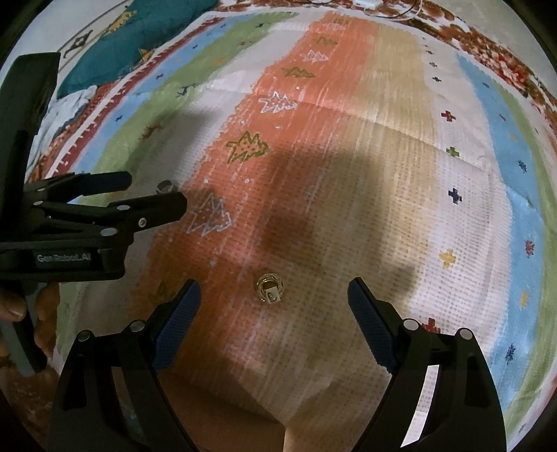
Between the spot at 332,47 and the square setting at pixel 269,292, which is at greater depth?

The spot at 332,47

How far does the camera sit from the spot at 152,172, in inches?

7.4 in

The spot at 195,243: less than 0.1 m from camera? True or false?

False

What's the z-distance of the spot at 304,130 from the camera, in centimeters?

18.0 cm

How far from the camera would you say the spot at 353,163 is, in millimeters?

162 mm

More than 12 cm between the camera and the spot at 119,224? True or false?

False

